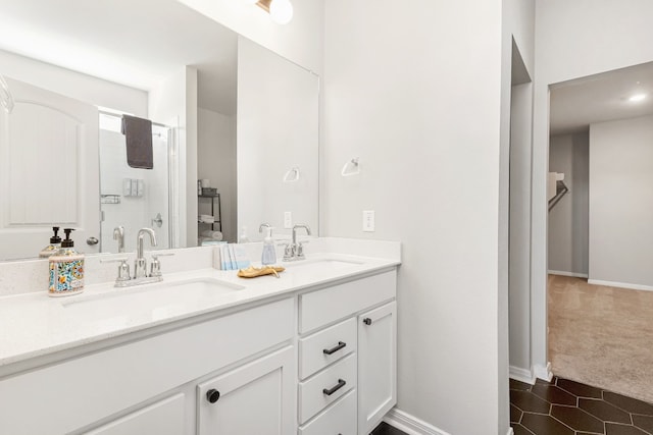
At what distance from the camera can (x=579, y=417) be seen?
1718 mm

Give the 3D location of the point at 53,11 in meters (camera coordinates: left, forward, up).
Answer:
(0.92, 1.05, 0.69)

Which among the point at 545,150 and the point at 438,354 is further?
the point at 545,150

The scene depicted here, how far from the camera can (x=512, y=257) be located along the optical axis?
2.15 m

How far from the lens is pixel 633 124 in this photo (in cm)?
448

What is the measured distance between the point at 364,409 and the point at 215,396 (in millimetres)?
837

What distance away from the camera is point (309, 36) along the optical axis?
6.40ft

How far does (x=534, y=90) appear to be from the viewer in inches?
83.8

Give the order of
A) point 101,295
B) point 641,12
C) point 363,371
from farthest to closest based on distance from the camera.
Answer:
point 641,12 → point 363,371 → point 101,295

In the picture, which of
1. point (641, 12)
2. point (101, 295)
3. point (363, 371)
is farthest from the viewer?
point (641, 12)

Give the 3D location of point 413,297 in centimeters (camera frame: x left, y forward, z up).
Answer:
(-45, 162, -42)

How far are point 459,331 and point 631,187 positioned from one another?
4.91 meters

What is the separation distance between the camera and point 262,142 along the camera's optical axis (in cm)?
174

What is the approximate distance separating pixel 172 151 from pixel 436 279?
1.36m

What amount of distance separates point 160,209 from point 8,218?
0.45 meters

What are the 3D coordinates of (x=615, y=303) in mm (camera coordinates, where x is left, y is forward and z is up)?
(-3522, 3791, -1043)

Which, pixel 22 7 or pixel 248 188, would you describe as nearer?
pixel 22 7

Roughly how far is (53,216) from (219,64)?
0.96 metres

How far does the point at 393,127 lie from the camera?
5.57 feet

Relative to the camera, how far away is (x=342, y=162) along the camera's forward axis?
76.0 inches

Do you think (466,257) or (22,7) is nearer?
(22,7)

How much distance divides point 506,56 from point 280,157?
1238mm

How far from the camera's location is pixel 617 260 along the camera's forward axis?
182 inches
